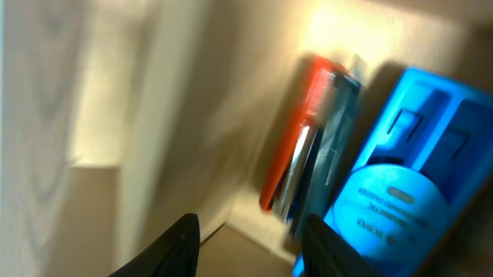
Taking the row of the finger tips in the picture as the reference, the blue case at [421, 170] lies above it.
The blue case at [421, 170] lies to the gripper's right.
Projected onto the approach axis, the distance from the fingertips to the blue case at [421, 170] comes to 0.037 m.
